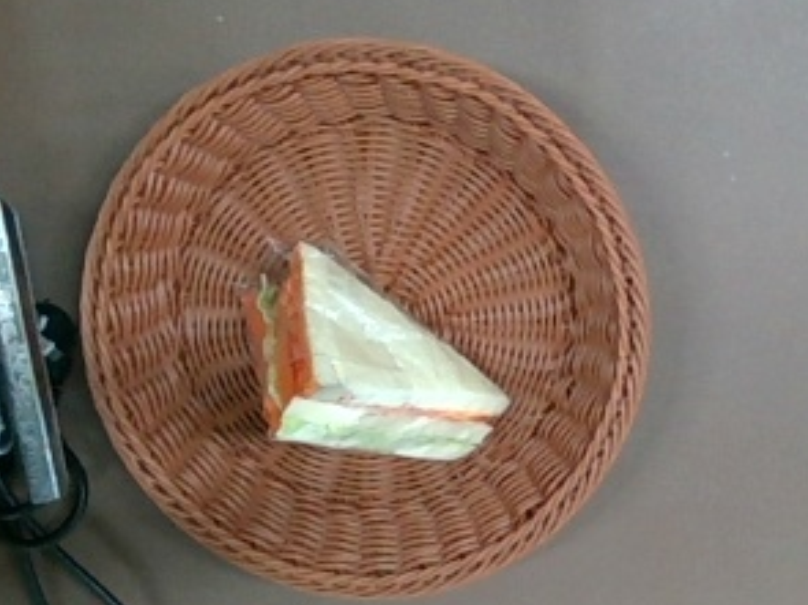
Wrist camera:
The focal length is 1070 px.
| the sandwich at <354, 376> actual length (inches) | 5.2 |
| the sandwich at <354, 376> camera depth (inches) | 19.4 |
